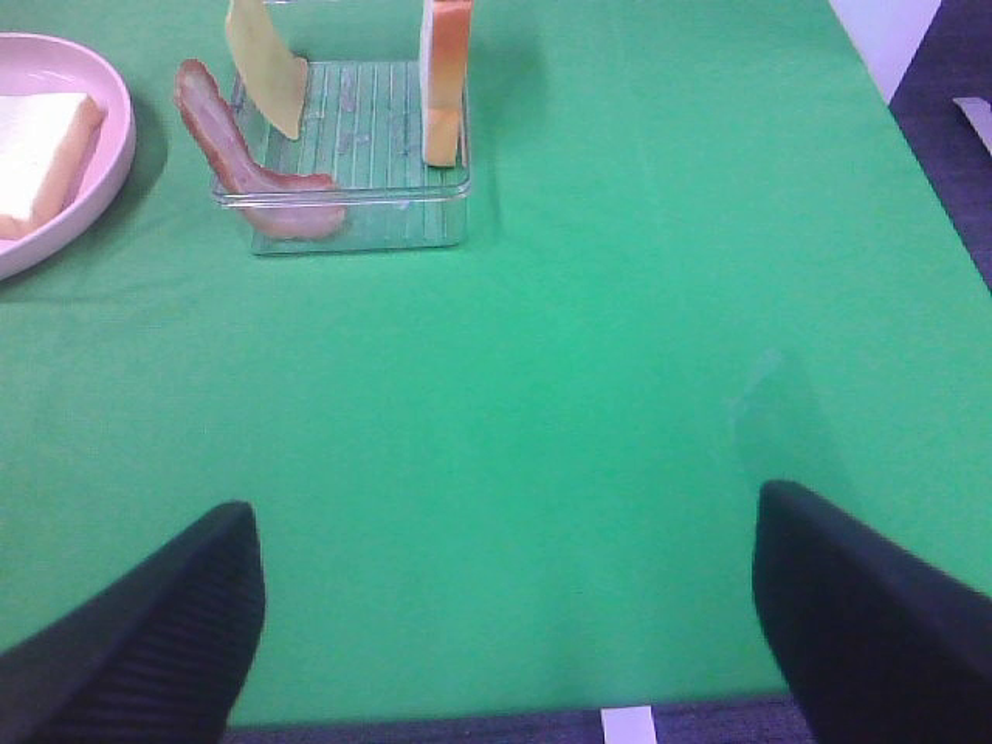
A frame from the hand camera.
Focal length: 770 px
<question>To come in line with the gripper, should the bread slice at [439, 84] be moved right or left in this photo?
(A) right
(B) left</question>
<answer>A</answer>
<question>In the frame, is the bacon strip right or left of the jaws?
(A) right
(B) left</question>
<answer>B</answer>
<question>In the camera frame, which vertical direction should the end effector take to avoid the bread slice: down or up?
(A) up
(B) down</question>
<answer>B</answer>
